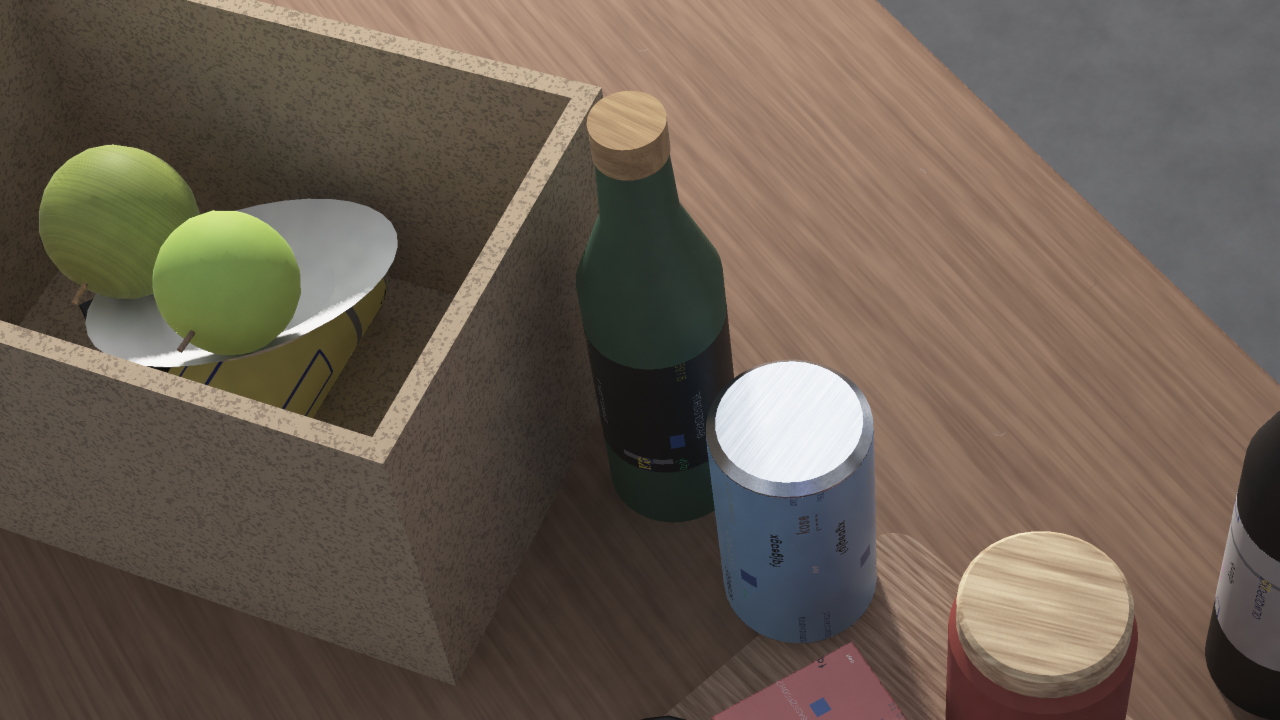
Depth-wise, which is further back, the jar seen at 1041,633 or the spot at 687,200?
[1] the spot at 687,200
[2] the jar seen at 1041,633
1
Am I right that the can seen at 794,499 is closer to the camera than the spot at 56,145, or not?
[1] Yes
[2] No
1
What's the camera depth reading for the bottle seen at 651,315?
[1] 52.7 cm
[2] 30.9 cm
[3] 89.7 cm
3
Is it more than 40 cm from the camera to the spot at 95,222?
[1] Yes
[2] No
1
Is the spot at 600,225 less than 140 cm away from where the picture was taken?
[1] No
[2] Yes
2
